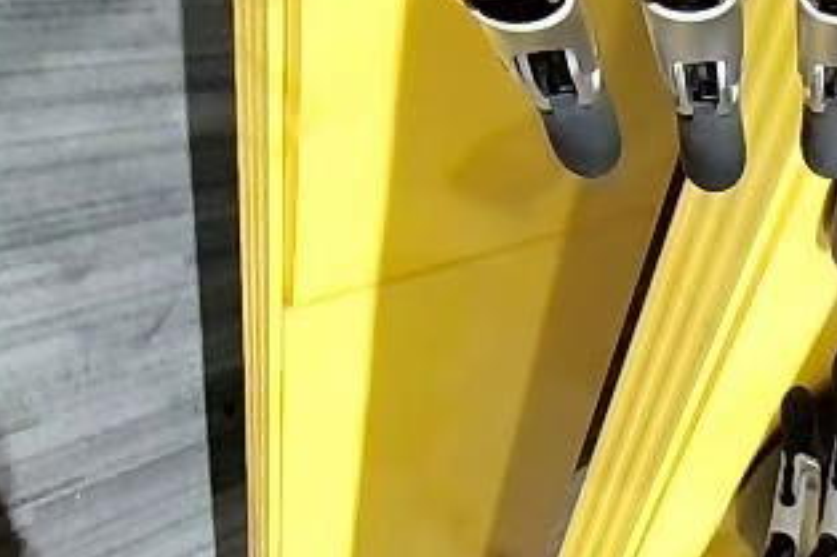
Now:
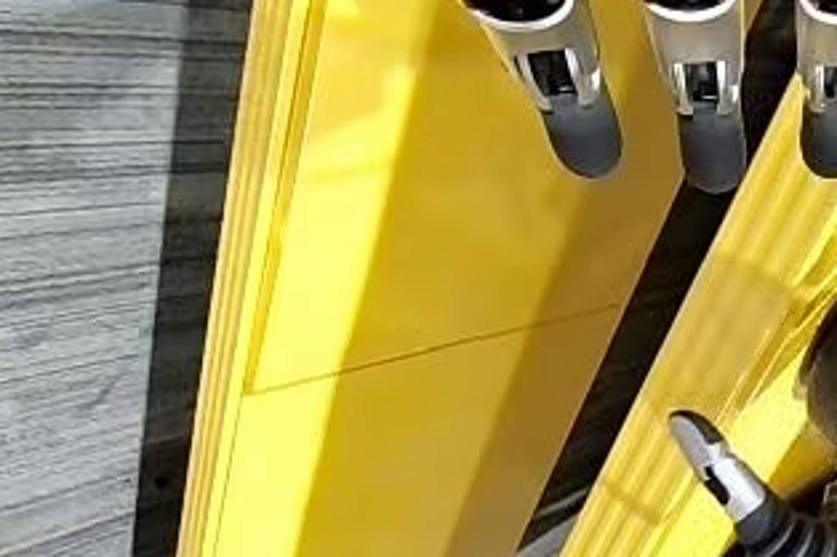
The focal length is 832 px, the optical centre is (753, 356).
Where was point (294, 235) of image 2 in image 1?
[308, 137]
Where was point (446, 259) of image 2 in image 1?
[470, 159]
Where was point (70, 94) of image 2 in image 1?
[73, 11]
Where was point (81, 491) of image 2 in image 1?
[152, 421]
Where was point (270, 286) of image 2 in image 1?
[292, 193]
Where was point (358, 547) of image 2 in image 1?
[421, 462]
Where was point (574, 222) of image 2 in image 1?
hidden
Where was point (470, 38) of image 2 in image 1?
out of view
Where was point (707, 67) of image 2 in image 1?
on the gripper
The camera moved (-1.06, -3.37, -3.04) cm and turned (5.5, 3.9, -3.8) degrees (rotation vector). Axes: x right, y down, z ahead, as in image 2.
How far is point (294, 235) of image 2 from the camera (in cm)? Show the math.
Match in image 1: (308, 137)
Lens distortion: small
Corrected for the turn = (308, 137) rotated by (-5.5, -3.9, 3.8) degrees = (257, 183)
Shift in y = 183 − 235 = -52 px
Pixels from centre = 183 − 356 = -173 px
Depth = (focal length × move down − pixels from centre × move ahead) ÷ shift = (832 × (-3.37) − (-173) × (-3.04)) ÷ (-52) = (-2803.84 − 525.92) ÷ (-52) = -3329.76 ÷ (-52) = 64.0 cm
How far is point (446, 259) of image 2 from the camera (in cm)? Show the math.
Match in image 1: (470, 159)
Lens distortion: small
Corrected for the turn = (470, 159) rotated by (-5.5, -3.9, 3.8) degrees = (423, 218)
Shift in y = 218 − 259 = -41 px
Pixels from centre = 218 − 356 = -138 px
Depth = (focal length × move down − pixels from centre × move ahead) ÷ shift = (832 × (-3.37) − (-138) × (-3.04)) ÷ (-41) = (-2803.84 − 419.52) ÷ (-41) = -3223.36 ÷ (-41) = 78.6 cm
